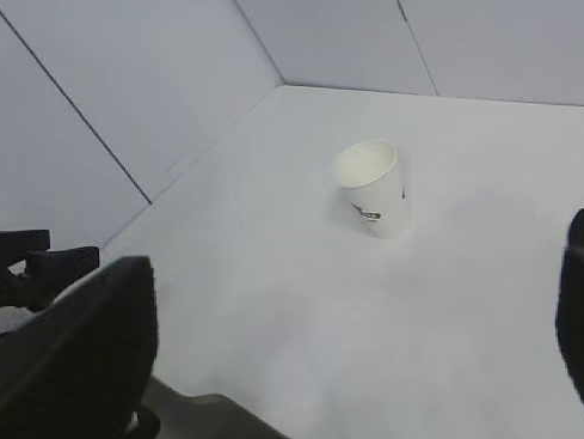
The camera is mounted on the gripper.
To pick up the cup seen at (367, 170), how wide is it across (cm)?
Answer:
6.9 cm
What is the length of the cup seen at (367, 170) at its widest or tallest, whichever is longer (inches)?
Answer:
4.7 in
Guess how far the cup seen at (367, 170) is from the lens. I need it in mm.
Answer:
760 mm
